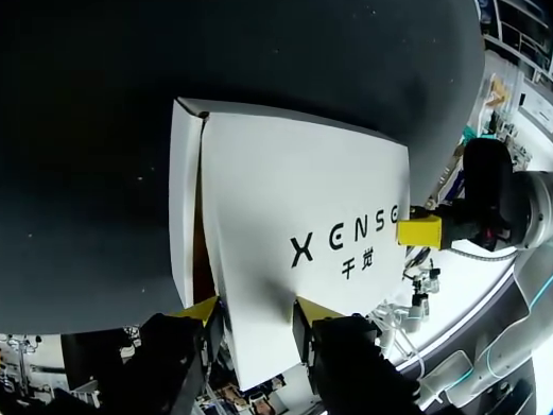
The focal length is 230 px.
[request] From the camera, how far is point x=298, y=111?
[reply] 0.138 meters
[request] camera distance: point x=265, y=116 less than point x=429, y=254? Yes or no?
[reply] Yes
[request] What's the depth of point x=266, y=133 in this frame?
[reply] 0.091 meters
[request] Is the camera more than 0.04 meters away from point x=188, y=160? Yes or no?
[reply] Yes
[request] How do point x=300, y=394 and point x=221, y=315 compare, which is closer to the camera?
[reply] Point x=221, y=315
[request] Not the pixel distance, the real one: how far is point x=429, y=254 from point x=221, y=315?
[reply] 5.066 meters
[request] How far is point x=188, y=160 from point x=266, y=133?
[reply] 0.034 meters
